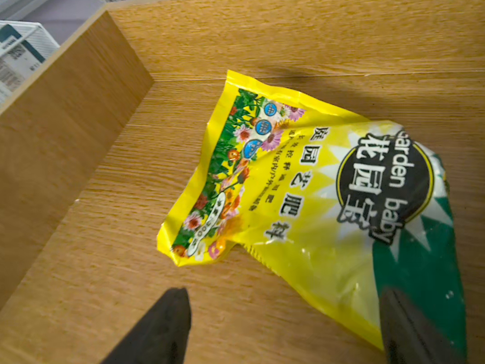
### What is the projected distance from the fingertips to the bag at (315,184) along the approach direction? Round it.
2 inches

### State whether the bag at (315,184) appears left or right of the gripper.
Right

